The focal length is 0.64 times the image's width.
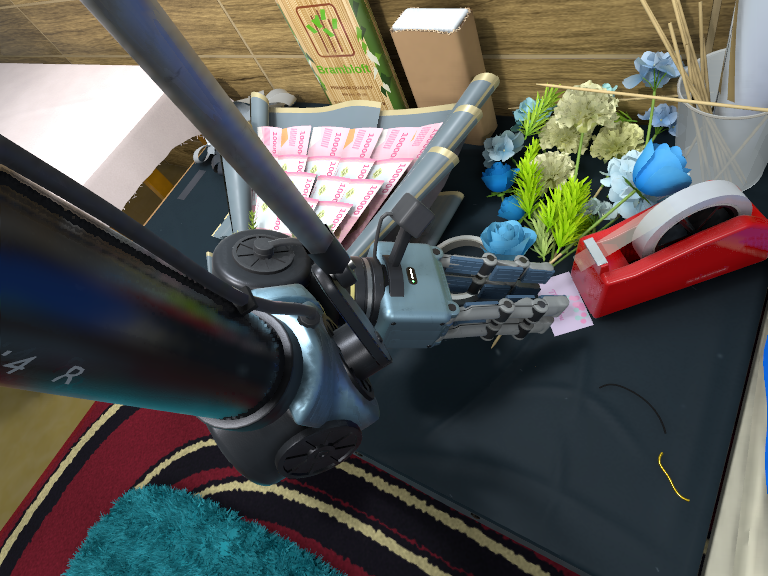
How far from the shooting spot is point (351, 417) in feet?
1.005

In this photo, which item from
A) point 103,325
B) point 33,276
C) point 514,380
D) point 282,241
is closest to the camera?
point 33,276

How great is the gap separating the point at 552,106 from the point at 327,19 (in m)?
0.320

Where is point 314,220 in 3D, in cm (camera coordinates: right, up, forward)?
(-3.3, 3.2, 23.3)

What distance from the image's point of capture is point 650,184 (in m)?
0.457

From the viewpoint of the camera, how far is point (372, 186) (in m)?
0.590

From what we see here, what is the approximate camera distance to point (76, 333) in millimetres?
135

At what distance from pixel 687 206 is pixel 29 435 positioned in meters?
1.367

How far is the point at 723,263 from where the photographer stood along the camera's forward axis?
465 mm

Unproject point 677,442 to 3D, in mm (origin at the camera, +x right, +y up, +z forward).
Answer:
(253, -133, 427)

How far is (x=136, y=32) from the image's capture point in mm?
125

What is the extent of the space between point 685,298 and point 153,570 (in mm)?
870

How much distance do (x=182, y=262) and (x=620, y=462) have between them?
412mm

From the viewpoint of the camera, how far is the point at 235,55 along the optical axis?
3.003ft

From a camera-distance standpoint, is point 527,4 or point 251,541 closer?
point 527,4

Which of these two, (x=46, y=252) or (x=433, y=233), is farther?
(x=433, y=233)

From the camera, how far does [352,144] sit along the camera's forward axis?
0.652 meters

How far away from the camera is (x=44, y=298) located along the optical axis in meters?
0.123

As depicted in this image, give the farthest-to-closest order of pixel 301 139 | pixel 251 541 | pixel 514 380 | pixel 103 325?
pixel 251 541 > pixel 301 139 > pixel 514 380 > pixel 103 325

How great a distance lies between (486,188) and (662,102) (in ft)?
0.739

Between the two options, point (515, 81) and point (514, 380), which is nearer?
point (514, 380)

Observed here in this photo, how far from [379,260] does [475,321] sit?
105 mm

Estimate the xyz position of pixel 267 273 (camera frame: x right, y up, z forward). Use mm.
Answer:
(-86, 11, 365)
